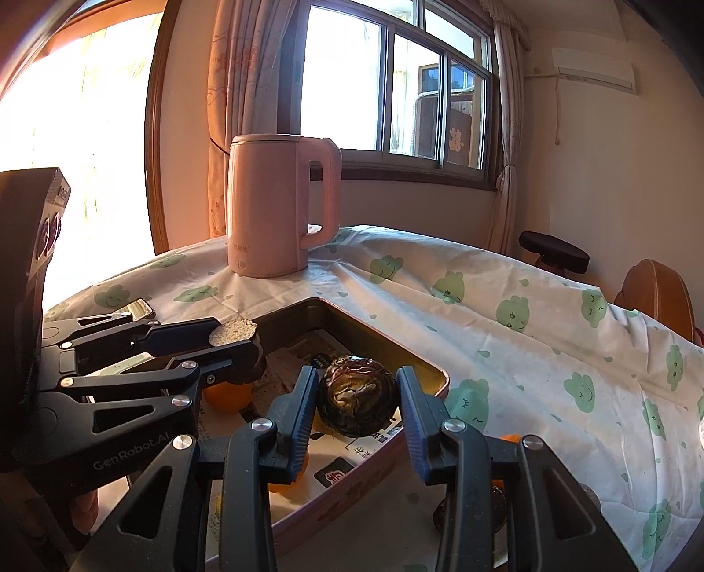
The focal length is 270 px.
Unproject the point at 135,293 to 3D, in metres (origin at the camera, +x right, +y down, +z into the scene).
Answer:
(-0.334, -0.015, 0.312)

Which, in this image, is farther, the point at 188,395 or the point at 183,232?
the point at 183,232

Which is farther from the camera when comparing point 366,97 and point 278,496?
point 366,97

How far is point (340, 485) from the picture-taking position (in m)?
0.102

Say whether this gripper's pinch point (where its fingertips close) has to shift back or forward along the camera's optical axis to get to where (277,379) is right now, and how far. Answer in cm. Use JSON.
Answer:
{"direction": "forward", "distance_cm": 8.7}

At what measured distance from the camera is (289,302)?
326 millimetres

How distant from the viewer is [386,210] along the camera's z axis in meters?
1.429

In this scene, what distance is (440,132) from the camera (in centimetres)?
148.4

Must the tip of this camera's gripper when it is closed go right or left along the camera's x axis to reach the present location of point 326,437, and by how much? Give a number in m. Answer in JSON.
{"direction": "left", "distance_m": 0.021}

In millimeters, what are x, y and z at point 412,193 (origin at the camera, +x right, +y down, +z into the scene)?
(342, -646, 1479)

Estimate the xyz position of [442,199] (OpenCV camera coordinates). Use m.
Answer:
(0.579, -0.690, 1.633)

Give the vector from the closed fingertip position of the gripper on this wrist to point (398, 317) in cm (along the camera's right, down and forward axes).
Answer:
(4.7, -2.0, 16.9)

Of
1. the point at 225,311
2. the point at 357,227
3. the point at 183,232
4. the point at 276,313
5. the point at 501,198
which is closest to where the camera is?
the point at 276,313

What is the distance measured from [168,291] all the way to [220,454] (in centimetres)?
37.4

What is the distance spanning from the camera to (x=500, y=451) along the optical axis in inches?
2.62

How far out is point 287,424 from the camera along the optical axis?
0.080 m

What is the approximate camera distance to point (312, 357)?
24.2cm

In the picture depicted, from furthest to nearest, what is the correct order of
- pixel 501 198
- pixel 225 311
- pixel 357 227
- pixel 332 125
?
1. pixel 501 198
2. pixel 332 125
3. pixel 357 227
4. pixel 225 311

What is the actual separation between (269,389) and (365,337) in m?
0.090

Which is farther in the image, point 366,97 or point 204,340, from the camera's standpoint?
point 366,97

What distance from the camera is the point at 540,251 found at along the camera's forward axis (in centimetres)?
157.8

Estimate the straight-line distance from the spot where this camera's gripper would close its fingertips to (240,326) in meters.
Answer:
0.084

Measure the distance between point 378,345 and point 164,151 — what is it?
1053mm

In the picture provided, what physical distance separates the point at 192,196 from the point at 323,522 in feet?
3.540

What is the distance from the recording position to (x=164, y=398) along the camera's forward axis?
3.05 inches

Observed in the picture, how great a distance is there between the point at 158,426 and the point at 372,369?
0.088m

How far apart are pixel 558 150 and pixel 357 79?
1801 millimetres
